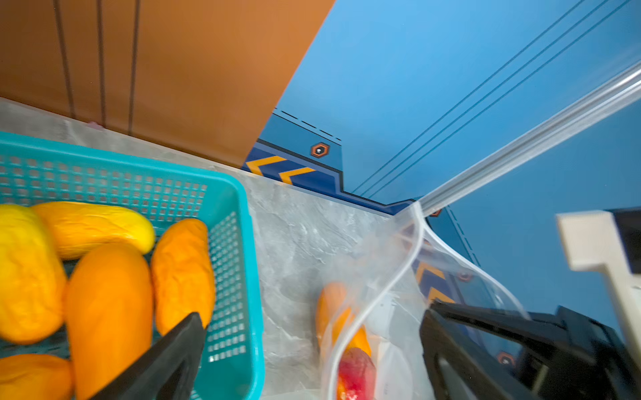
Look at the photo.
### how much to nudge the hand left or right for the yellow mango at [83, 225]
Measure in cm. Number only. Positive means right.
-25.1

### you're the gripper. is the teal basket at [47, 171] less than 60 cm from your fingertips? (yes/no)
Yes

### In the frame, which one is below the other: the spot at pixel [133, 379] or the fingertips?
The spot at pixel [133, 379]

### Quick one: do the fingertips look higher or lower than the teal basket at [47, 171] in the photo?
Lower

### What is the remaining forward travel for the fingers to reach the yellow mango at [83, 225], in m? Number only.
0.143

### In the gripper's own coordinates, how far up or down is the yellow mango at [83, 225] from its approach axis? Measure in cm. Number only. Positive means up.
-5.0

